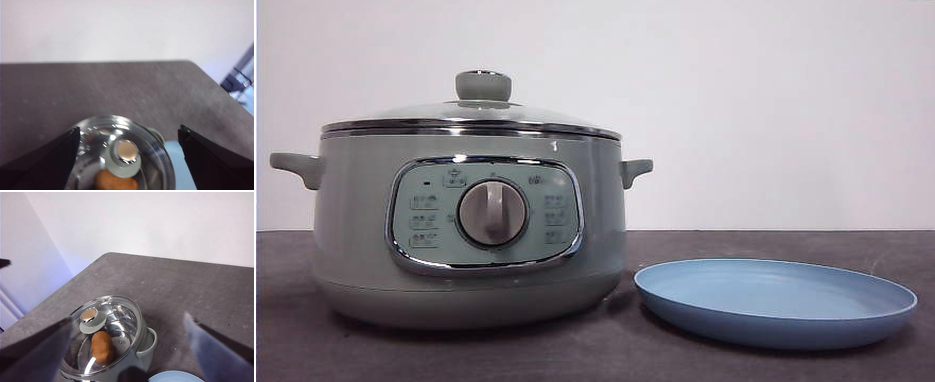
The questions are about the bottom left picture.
the knob at column 90, row 318 left/right of gripper = left
depth at the knob at column 90, row 318 = 447 millimeters
